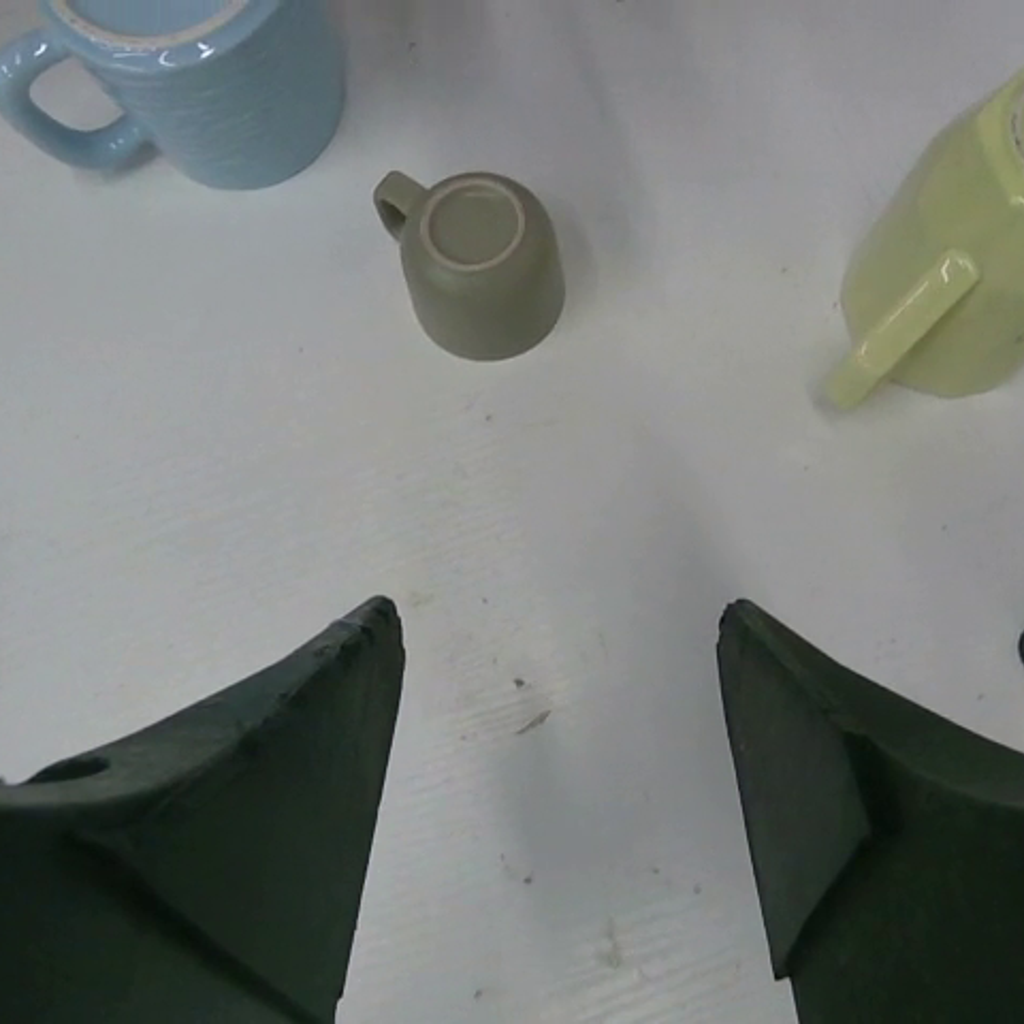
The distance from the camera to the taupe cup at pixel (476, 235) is 313 mm.
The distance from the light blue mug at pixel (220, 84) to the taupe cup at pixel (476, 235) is 114 mm.
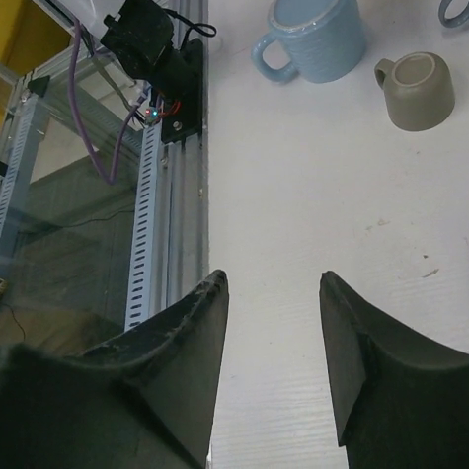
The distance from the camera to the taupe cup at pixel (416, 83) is 354 mm.
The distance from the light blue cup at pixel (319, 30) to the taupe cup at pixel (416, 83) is 124 mm.
